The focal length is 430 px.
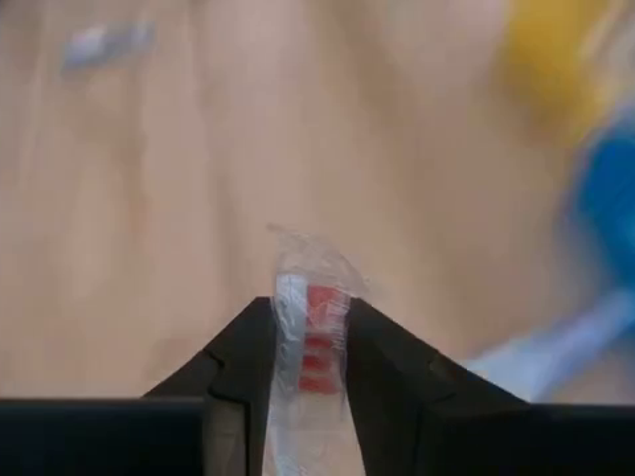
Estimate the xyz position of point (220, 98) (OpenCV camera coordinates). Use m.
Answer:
(-0.070, -0.100, 0.302)

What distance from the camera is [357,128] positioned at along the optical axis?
0.924ft

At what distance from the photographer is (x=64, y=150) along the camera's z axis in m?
0.289

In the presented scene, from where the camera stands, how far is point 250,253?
0.799ft

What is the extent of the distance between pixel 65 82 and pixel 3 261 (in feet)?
0.514

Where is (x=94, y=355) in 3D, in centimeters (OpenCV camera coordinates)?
(-12.0, 6.3, 21.9)

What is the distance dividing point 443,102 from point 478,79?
3.0 cm

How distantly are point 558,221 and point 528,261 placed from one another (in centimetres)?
3.1

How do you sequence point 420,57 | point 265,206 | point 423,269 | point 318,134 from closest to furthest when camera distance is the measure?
1. point 423,269
2. point 265,206
3. point 318,134
4. point 420,57

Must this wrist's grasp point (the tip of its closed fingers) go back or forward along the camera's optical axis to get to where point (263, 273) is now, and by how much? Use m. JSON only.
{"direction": "forward", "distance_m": 0.128}

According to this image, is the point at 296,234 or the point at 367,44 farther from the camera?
the point at 367,44

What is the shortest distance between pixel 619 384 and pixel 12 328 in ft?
1.020

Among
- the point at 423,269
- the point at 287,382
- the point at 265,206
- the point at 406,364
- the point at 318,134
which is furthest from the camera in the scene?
the point at 318,134

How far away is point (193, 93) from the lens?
12.05 inches

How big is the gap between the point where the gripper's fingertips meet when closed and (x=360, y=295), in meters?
0.122

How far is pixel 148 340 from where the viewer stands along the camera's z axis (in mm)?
222

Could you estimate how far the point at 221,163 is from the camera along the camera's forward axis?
0.275 m

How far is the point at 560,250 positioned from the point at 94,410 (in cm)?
24.9

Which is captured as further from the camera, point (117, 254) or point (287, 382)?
point (117, 254)

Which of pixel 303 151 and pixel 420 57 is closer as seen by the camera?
pixel 303 151

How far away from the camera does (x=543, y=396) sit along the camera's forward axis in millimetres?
201

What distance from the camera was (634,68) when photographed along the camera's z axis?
0.279 metres

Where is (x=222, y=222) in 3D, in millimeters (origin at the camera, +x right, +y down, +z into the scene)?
(-57, -9, 254)

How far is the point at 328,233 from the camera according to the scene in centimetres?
24.7

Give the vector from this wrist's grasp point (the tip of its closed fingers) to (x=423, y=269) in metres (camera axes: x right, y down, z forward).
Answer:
(0.057, -0.003, 0.125)

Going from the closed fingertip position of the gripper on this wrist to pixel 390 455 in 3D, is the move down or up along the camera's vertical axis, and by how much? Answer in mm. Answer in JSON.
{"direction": "down", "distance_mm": 17}

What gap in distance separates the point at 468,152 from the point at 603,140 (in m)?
0.065
